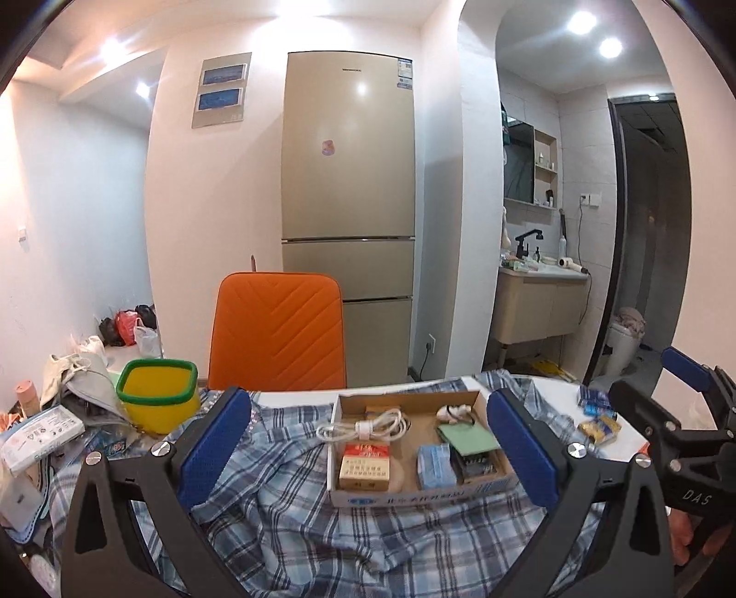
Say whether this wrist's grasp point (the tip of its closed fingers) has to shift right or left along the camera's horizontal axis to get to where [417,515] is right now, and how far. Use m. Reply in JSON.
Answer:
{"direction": "right", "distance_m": 0.058}

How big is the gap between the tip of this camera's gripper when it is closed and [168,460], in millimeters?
93

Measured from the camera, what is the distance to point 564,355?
1.83m

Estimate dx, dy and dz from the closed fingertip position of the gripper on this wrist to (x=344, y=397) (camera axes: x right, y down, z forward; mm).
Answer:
(-34, 108, 298)

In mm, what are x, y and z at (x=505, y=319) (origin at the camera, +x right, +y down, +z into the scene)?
(767, 67, 1435)

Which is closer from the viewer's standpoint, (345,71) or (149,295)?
(345,71)

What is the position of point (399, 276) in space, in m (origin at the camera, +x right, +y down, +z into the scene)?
(0.132, -0.122, 1.136)

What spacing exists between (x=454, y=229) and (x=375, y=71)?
81.2 cm

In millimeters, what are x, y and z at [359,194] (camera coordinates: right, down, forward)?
(-27, -420, 1003)

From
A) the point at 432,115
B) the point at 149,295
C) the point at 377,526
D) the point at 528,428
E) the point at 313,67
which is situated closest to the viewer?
the point at 528,428

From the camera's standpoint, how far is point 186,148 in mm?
1185

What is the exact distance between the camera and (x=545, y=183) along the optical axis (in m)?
1.64

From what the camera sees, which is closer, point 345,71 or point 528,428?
point 528,428

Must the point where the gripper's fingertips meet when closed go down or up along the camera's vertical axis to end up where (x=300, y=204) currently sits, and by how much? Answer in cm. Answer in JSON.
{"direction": "up", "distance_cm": 41.0}

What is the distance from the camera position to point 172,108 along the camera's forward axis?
42.04 inches

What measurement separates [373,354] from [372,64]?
125.1 centimetres

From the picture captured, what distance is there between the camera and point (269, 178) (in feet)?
4.47

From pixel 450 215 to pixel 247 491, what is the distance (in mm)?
1343

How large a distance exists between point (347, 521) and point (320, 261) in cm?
91.4

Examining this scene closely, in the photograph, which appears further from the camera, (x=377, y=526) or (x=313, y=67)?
(x=313, y=67)

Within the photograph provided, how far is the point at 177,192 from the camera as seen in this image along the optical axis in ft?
4.13

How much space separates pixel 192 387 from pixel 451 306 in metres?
1.22

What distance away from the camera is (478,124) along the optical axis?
1.06 m

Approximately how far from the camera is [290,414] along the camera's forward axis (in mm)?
429

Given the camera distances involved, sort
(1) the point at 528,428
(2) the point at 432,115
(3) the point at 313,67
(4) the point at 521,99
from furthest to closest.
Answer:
(4) the point at 521,99, (2) the point at 432,115, (3) the point at 313,67, (1) the point at 528,428

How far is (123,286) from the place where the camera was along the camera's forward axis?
2253mm

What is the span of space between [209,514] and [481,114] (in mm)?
1582
